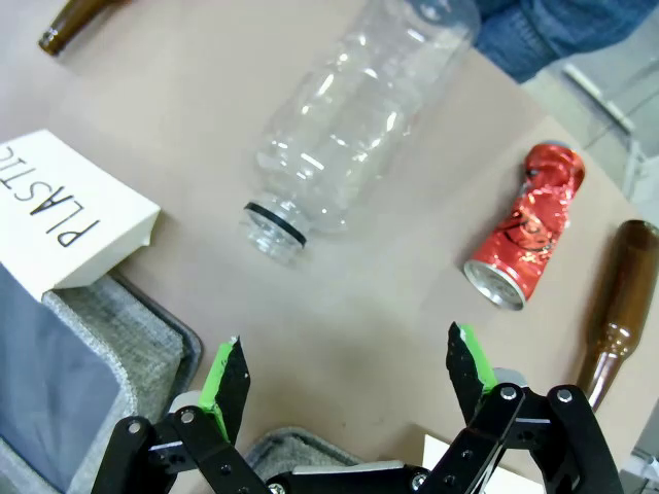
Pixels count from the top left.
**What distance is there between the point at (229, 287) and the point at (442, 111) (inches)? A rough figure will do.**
8

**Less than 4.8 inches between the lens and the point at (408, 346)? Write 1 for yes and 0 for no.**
0

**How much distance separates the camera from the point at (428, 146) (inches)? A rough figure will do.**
10

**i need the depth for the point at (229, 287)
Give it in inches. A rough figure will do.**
10

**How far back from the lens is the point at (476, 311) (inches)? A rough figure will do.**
10

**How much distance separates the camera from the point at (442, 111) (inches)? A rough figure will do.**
11

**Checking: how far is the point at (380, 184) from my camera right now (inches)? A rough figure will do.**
10

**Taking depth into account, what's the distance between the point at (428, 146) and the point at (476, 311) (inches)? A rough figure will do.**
5

